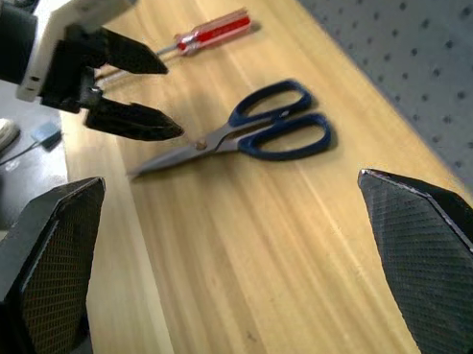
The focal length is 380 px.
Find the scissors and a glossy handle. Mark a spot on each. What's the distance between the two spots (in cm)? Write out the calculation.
Scissors: pixel (268, 124), depth ≈ 33.5 cm
Glossy handle: pixel (248, 143), depth ≈ 32.1 cm
Offset in the image plane ≈ 2.6 cm
Depth offset = 33.5 − 32.1 = 1.4 cm
Distance = √(offset in the image plane² + depth offset²) = √(2.6² + 1.4²) = 3.0 cm
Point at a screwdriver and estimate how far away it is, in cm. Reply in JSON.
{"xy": [232, 25], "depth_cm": 40.9}
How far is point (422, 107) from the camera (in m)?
0.282
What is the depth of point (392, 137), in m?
0.302
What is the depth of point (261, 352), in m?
0.240
